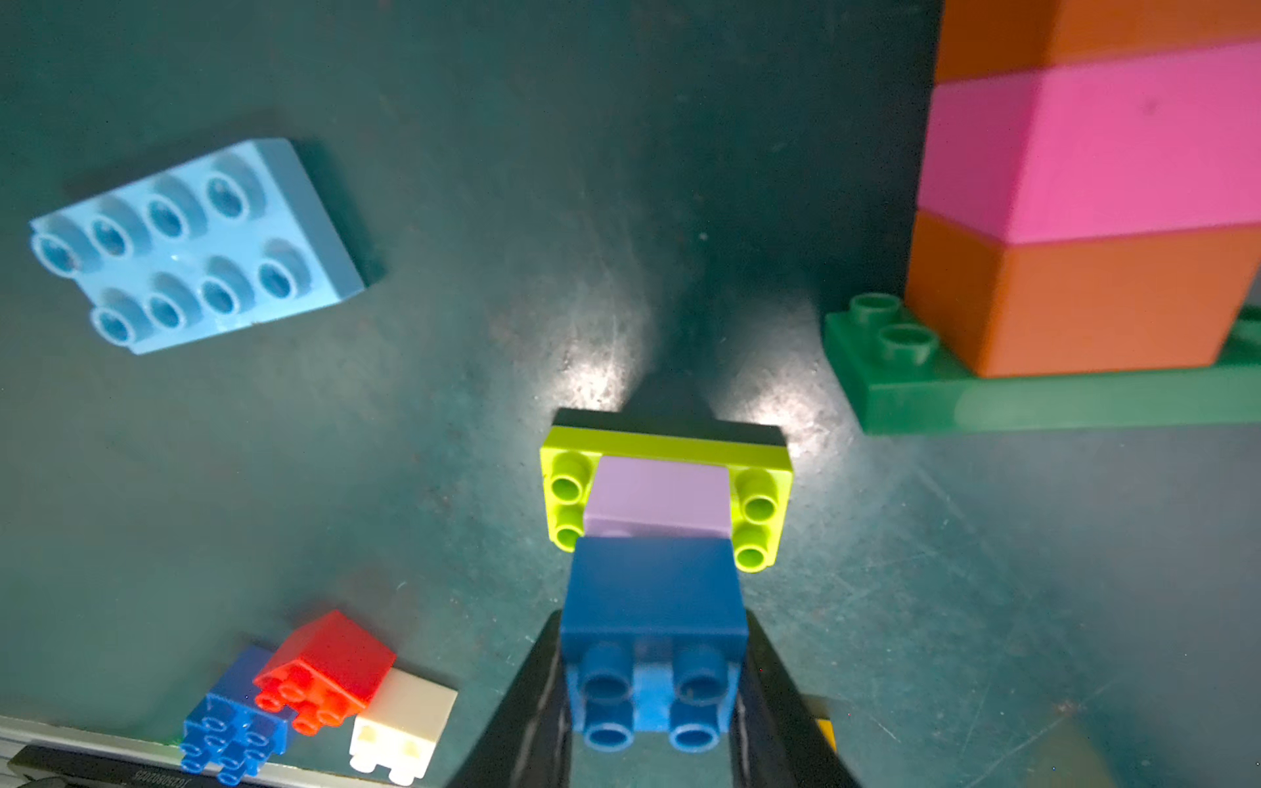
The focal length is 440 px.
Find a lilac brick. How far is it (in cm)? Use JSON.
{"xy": [650, 496], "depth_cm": 9.3}
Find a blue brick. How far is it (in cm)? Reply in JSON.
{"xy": [207, 250], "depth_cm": 9.9}
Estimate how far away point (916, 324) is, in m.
0.084
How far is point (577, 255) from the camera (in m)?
0.101
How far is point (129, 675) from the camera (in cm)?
22.2
